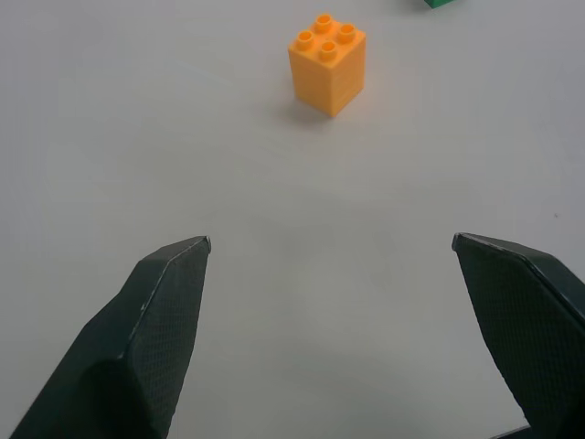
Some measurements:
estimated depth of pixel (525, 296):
70 mm
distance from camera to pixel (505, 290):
76 mm
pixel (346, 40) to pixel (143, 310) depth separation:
117 mm
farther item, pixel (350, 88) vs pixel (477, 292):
Pixel (350, 88)
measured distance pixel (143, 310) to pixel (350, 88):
171 mm
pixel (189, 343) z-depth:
82 mm
